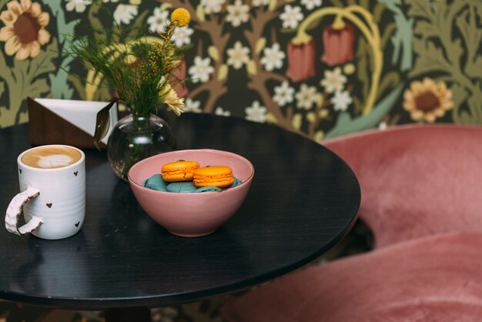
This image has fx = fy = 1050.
Query: How far from the camera would you say the macaron stack is? Answer in a sentence.
Result: The macaron stack appears at a camera distance of 1.22 m.
Query: What's the z-distance of the white ceramic mug from the camera? Answer in a sentence.
Result: From where the picture was taken, the white ceramic mug is about 1.14 m away.
Query: The macaron stack located at (192, 178) and the flower bouquet located at (134, 86): distance? Answer in a sentence.
Result: Taking depth into account, the macaron stack located at (192, 178) and the flower bouquet located at (134, 86) are 0.14 m apart.
Query: Taking depth into account, what's the distance between the glass vase located at (138, 142) and pixel (53, 4)? Answer in a sentence.
Result: In the real scene, the glass vase located at (138, 142) and pixel (53, 4) are separated by 0.43 m, point to point.
